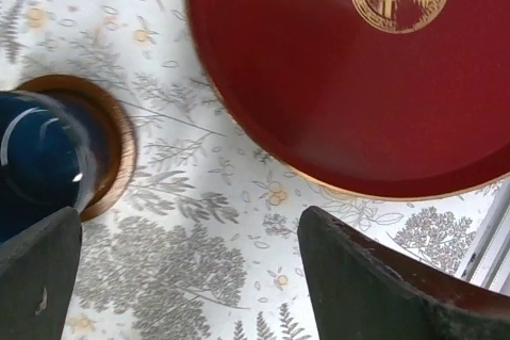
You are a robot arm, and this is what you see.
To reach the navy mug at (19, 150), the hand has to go left.
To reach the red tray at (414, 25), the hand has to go right.
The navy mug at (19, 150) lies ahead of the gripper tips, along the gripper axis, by 13.6 centimeters.
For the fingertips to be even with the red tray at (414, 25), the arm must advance 19.7 centimeters.
